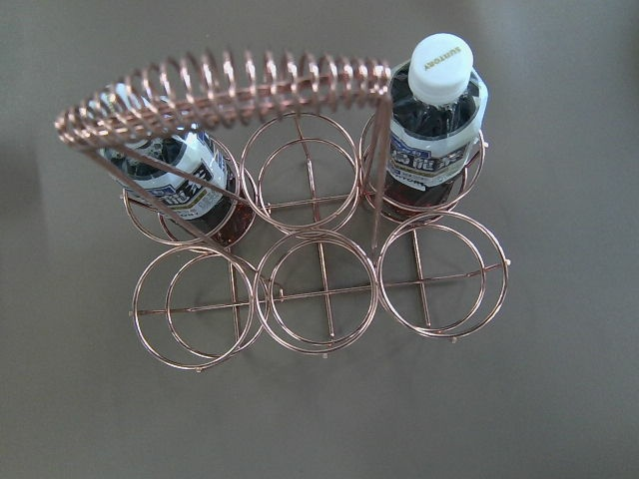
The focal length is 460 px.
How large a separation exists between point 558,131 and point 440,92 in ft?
0.84

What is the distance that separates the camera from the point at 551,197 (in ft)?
1.41

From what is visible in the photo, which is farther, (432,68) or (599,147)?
(599,147)

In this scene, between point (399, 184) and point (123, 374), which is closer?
point (399, 184)

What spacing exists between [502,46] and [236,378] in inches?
16.06

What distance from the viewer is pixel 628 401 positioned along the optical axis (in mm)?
401

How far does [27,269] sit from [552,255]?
50.5 centimetres

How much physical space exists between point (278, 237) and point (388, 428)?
20.2cm

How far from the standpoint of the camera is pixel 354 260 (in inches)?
17.19

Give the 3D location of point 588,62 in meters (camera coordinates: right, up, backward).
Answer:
(0.256, 0.172, -0.442)

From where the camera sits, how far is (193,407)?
432mm

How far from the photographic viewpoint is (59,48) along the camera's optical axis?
1.605 feet

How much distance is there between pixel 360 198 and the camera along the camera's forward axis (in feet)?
1.46

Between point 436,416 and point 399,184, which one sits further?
point 436,416

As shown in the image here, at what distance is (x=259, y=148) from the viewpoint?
18.04 inches

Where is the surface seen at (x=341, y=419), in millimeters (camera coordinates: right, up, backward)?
(20, -160, -419)

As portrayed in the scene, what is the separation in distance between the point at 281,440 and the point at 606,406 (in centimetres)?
28.7

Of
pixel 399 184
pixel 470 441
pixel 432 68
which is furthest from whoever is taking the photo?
pixel 470 441

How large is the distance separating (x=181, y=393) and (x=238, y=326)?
3.21 inches

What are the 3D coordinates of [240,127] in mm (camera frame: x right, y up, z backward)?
(-80, 115, -463)

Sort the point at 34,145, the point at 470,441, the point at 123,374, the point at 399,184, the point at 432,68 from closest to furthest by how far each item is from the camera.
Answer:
the point at 432,68, the point at 399,184, the point at 470,441, the point at 123,374, the point at 34,145

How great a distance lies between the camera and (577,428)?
15.80 inches

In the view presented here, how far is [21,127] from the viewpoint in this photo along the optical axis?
1.579 feet
